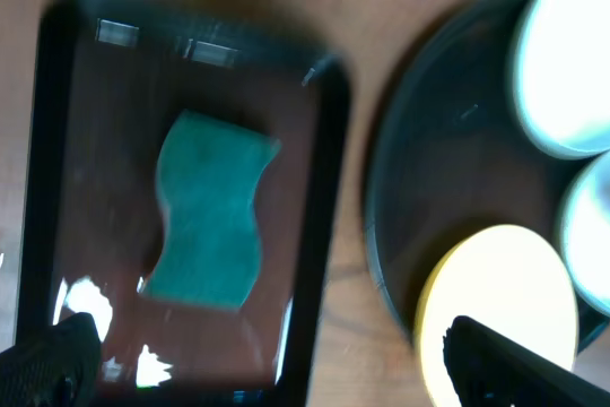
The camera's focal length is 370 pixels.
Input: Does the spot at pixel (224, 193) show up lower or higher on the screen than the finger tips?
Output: higher
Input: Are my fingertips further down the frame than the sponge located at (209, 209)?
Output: yes
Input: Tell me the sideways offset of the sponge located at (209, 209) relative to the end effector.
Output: 40mm left
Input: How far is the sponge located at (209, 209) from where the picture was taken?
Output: 237mm
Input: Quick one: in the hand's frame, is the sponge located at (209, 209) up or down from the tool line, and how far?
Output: 35mm down
